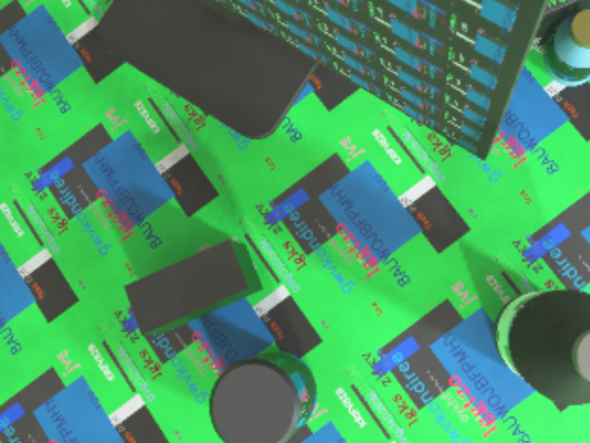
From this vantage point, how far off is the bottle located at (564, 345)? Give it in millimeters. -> The bottle located at (564, 345) sits about 498 mm away.
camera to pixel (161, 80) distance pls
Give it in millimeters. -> About 817 mm.
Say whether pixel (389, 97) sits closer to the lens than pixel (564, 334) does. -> no
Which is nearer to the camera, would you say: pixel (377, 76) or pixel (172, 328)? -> Pixel (377, 76), by the look of it.
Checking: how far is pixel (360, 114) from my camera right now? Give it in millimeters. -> 792 mm, roughly.
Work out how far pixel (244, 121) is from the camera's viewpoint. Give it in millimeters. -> It's about 799 mm away.
